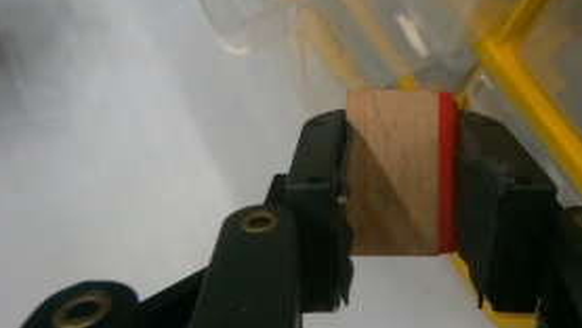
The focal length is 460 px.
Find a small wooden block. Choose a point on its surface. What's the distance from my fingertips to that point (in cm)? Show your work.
Where the fingertips would meet: at (390, 152), depth ≈ 11.2 cm
Small wooden block: at (400, 217), depth ≈ 9.5 cm
Forward = object depth − fingertip depth = 9.5 − 11.2 = -1.7 cm
Right of the fingertips ≈ 0.1 cm
Down from the fingertips ≈ 1.3 cm
Distance = √(forward² + right² + down²) = √((-1.7)² + 0.1² + 1.3²) = 2.1 cm
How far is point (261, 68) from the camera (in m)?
0.42
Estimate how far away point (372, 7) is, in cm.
12.7
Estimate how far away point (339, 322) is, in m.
0.34
